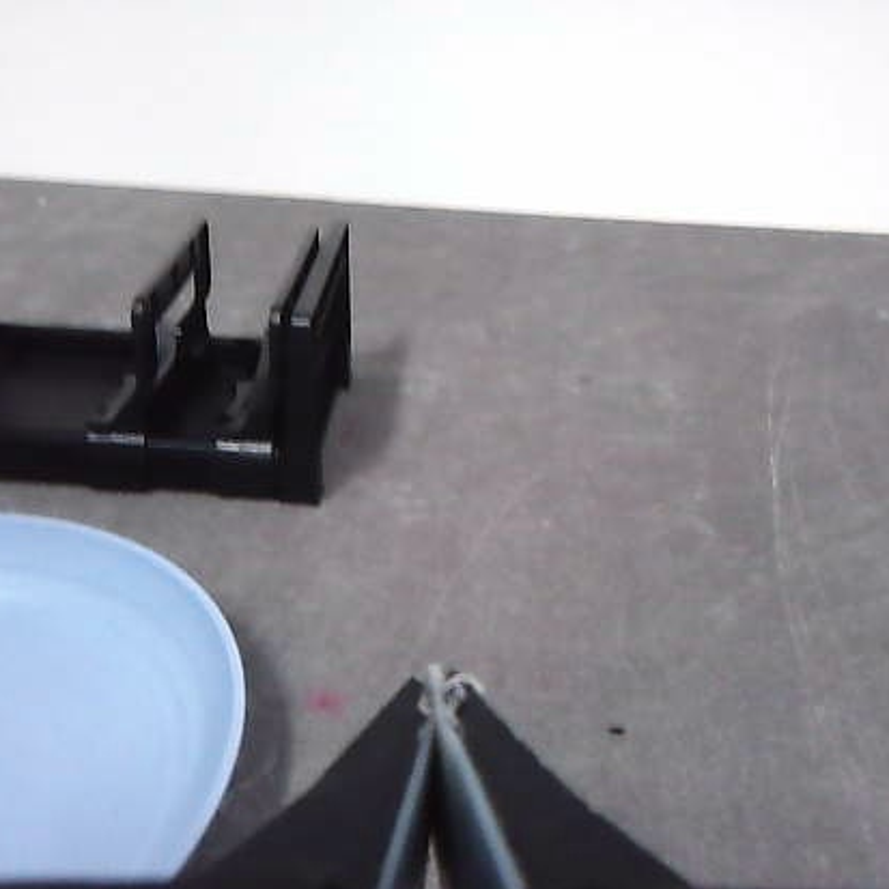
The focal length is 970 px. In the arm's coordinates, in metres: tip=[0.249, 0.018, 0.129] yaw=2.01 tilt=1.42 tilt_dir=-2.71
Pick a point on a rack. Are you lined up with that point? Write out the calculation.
Rack: pixel (162, 403)
Where the gripper would land if lowered straight down: below the image
Gap right in the image ~ -0.116 m
Gap up in the image ~ 0.279 m
Image right, in the arm's axes = (cos(yaw), sin(yaw)) = (cos(2.01), sin(2.01)) = (-0.425, 0.905)
Image up, in the arm's axes = (-sin(yaw), cos(yaw)) = (-0.905, -0.425)
Move = gap right * image right + gap up * image up = -0.116 * (-0.425, 0.905) + 0.279 * (-0.905, -0.425) = (-0.203, -0.224) m
Goal = tip + move = (0.249, 0.018) + (-0.203, -0.224) = (0.046, -0.206) m
Length of the move = sqrt((-0.203)**2 + (-0.224)**2) = 0.302 m
Lined up (within 0.02 m)? 0.302 >= 0.02, so no
